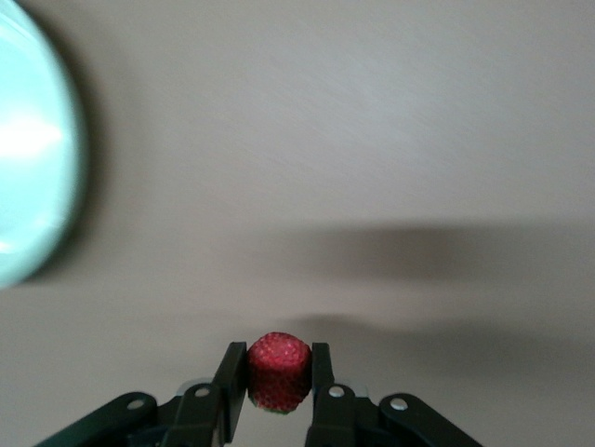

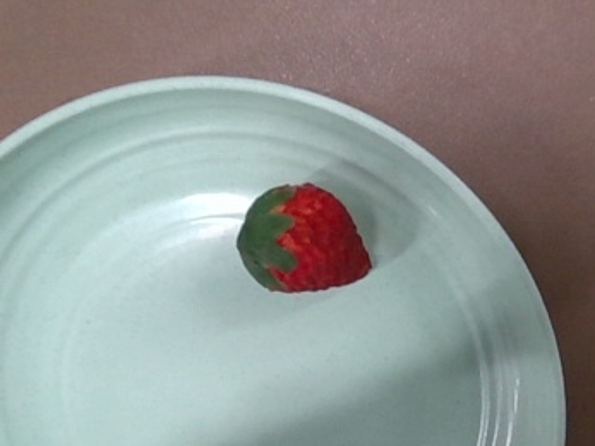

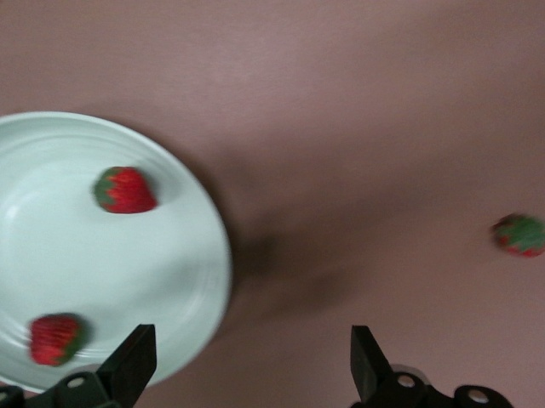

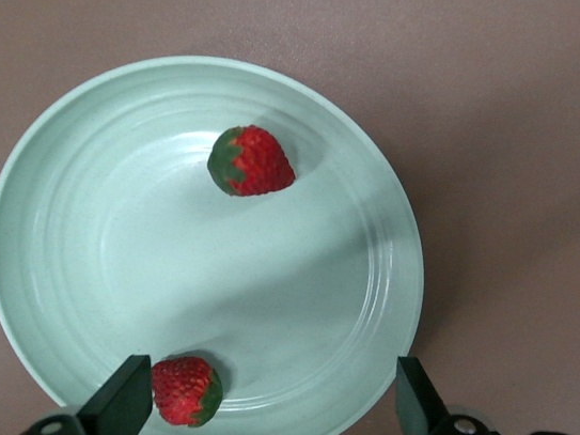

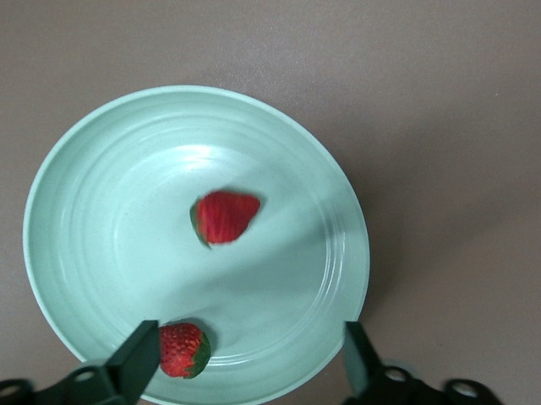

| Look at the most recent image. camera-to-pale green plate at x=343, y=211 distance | 18.3 cm |
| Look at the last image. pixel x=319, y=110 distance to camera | 18.9 cm |
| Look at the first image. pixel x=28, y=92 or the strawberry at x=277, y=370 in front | the strawberry at x=277, y=370 |
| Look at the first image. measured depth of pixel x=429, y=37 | 17.2 cm |
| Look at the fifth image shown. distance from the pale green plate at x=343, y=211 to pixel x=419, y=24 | 10.9 cm |
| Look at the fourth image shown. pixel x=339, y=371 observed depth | 21.0 cm |
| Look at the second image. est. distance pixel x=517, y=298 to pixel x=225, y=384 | 9.6 cm |
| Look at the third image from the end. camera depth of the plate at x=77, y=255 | 23.1 cm |
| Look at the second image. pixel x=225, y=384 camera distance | 21.2 cm |
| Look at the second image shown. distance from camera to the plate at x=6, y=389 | 21.9 cm |
